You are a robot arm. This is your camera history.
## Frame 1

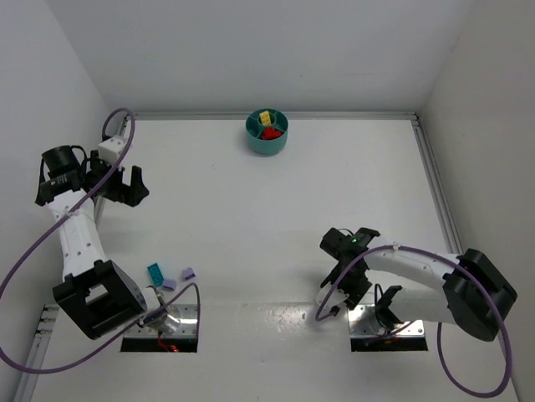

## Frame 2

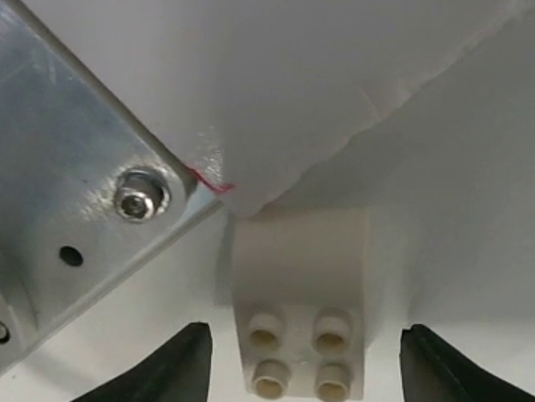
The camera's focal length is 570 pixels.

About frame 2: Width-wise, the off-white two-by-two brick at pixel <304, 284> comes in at 3.1 cm.
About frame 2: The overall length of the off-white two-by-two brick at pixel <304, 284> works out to 4.7 cm.
